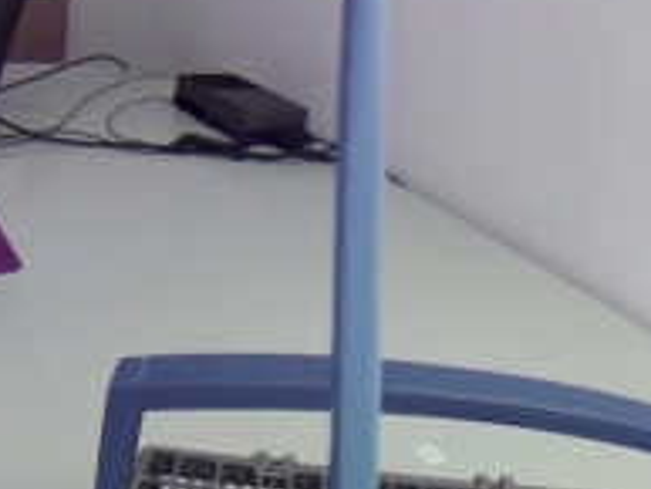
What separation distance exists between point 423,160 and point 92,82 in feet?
2.29

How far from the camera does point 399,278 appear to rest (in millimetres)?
804

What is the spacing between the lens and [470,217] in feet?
3.31

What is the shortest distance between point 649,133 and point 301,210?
1.375 feet

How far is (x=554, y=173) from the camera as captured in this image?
0.88m

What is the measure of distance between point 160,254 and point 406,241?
29.8 cm

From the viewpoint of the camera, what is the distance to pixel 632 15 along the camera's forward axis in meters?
0.77

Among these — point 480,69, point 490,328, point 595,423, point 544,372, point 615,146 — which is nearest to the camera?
point 595,423

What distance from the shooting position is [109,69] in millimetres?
1537

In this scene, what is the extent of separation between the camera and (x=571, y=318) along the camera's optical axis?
2.569ft

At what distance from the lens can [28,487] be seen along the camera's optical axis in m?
0.44

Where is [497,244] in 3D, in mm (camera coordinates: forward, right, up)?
(949, 215, 2)

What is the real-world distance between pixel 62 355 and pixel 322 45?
78.9 cm

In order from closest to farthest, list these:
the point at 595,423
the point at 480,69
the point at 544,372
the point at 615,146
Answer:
the point at 595,423 < the point at 544,372 < the point at 615,146 < the point at 480,69

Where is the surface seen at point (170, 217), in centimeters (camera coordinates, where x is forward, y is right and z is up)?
(86.2, -17.6, 3.2)

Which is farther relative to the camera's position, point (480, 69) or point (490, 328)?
point (480, 69)

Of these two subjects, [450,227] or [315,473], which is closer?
[315,473]

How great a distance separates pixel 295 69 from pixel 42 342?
2.683 ft

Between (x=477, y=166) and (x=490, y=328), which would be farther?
(x=477, y=166)

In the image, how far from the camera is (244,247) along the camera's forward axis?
0.82 meters

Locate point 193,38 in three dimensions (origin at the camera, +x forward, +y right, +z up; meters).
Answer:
(1.576, -0.281, 0.439)

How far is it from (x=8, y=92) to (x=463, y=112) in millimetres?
812

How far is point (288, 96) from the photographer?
1316 mm
